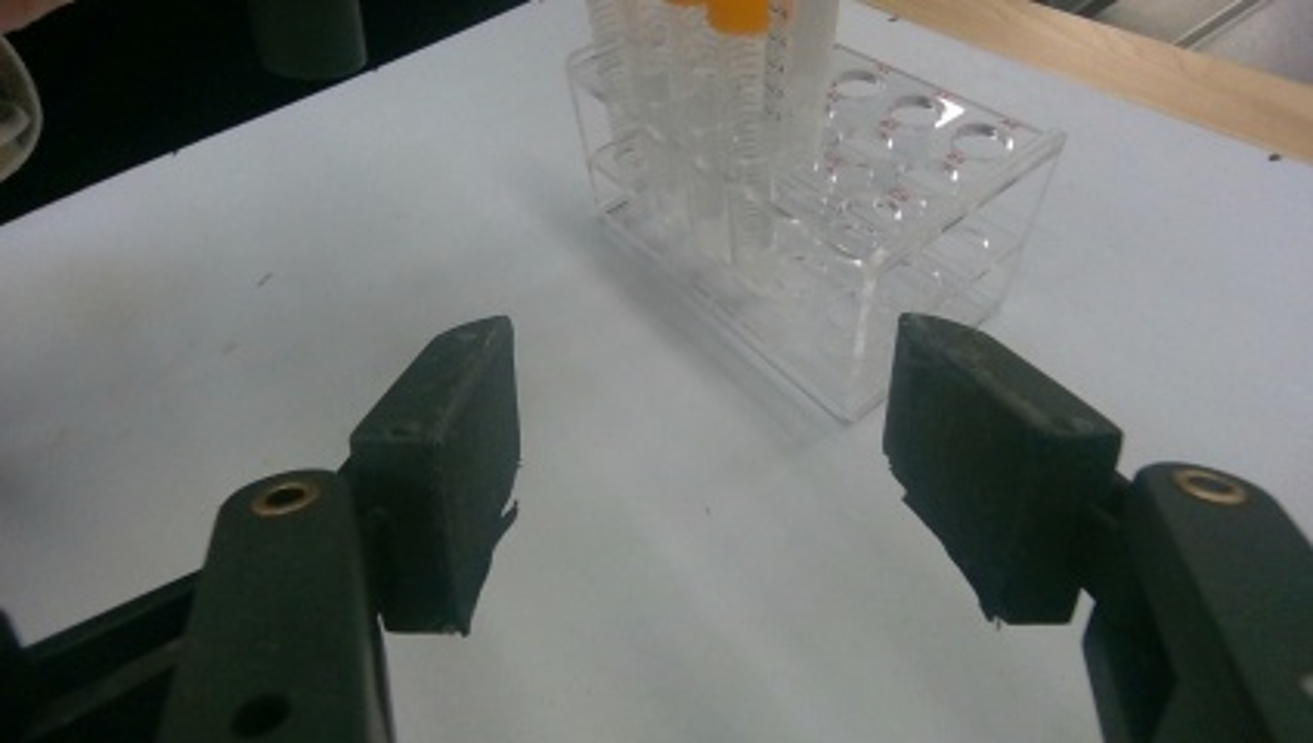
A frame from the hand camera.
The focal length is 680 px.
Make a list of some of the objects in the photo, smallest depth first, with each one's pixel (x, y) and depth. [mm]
1. clear plastic tube rack: [896, 193]; 188 mm
2. clear plastic test tube: [744, 184]; 204 mm
3. clear plastic test tube: [648, 60]; 222 mm
4. clear plastic test tube: [608, 38]; 233 mm

